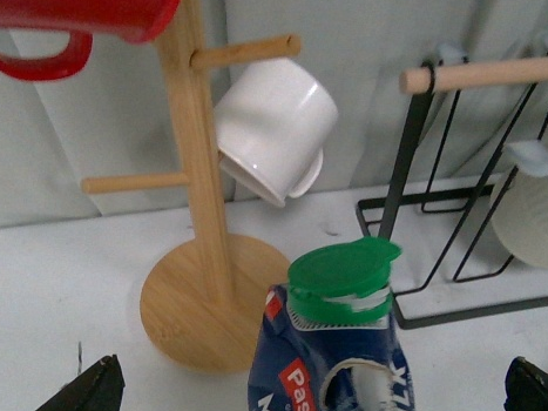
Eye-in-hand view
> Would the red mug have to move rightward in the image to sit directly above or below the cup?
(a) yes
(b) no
a
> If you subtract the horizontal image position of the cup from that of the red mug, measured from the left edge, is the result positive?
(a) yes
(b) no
b
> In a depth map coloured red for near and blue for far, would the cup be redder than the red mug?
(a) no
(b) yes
a
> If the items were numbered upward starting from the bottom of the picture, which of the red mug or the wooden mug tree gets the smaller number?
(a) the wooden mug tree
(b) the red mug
a
